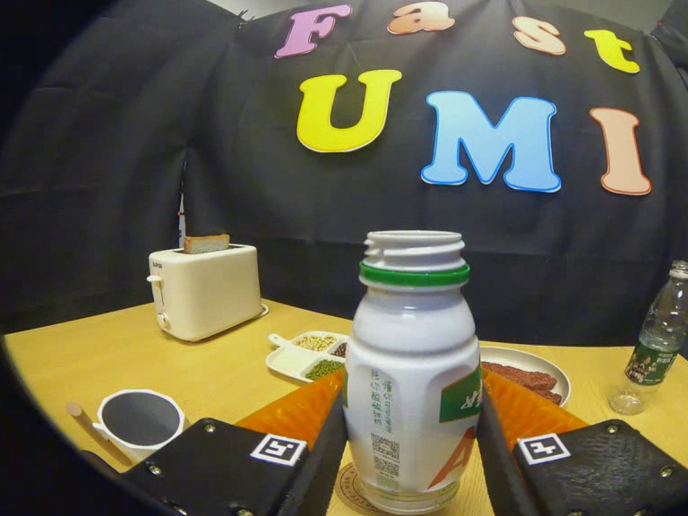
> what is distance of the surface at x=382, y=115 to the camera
692 mm
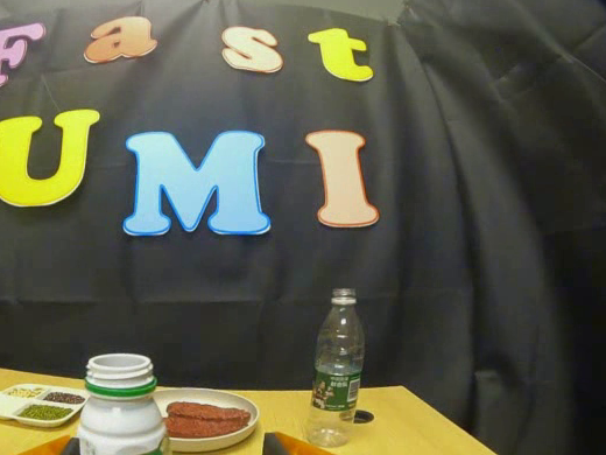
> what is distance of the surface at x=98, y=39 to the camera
940 mm
